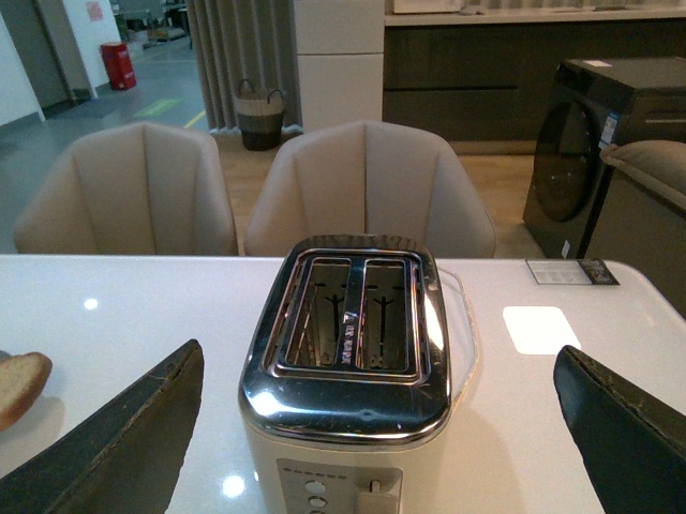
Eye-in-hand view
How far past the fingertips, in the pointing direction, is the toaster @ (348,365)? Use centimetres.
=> ~15.2 centimetres
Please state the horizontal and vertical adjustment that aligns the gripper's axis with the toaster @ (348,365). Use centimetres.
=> 0.4 centimetres to the left, 14.9 centimetres down
